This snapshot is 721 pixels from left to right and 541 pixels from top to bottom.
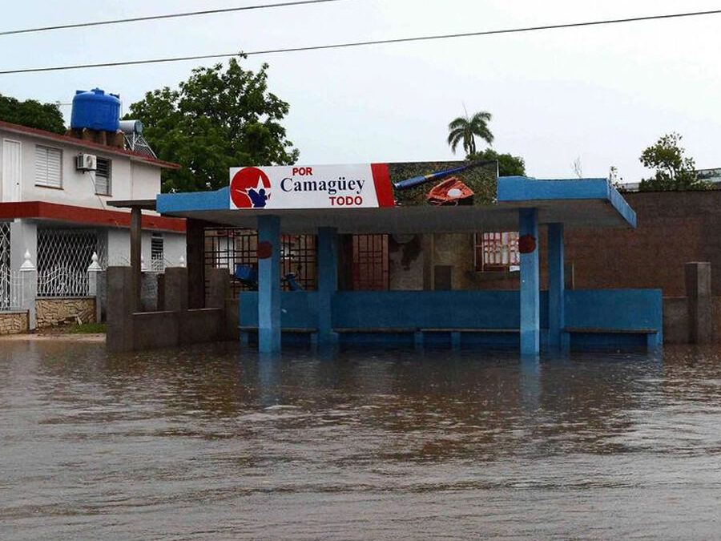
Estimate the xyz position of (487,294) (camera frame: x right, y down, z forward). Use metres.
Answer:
(2.86, 0.54, 25.12)

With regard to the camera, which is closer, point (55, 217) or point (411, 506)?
point (411, 506)

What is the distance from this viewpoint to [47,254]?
34076mm

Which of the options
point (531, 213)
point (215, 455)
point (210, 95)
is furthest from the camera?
point (210, 95)

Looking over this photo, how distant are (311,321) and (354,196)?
20.0 feet

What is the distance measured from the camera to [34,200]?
1306 inches

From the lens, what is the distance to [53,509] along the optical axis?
7.31 metres

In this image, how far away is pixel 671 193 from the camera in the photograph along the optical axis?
111 ft

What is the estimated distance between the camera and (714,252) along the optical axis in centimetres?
3374

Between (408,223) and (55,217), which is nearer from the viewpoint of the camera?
(408,223)

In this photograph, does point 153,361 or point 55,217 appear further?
point 55,217

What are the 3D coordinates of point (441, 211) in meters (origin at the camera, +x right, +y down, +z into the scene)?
(1.59, -1.16, 21.75)

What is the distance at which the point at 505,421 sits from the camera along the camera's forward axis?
1153 cm

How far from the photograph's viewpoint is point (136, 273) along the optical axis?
77.0 ft

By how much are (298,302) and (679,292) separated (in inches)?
538

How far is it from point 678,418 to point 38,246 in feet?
85.0

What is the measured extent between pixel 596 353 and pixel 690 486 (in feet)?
47.8

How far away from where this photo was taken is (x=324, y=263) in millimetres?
26223

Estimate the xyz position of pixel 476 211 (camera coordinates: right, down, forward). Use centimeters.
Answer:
(227, -116, 2191)

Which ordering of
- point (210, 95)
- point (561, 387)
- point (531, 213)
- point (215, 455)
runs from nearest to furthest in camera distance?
1. point (215, 455)
2. point (561, 387)
3. point (531, 213)
4. point (210, 95)

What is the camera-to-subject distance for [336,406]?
13.0m

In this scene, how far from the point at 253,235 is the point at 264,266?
6.92 m

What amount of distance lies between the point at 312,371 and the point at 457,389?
3748mm
